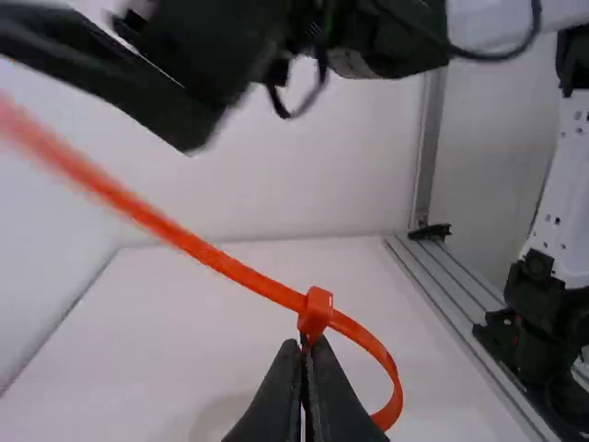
Distance of the surface at (141, 189) from the lens? Answer in inches. Digits only.
Answer: 34.6
Checking: how far is the surface at (98, 142) from the surface at (384, 178)? Answer in inches. Digits only.
Answer: 27.4
Which of the two, the surface at (139, 139) or the surface at (109, 393), is further from the camera?
Answer: surface at (139, 139)
What's the camera's distance to the surface at (227, 380)? Answer in inches. Digits only.
Answer: 19.9
Distance from the surface at (139, 139) to the surface at (141, 189)? Answer in inches. Digits only.
Answer: 4.8
Which is at less depth: the surface at (357, 21) or the surface at (98, 142)?
Answer: surface at (357, 21)
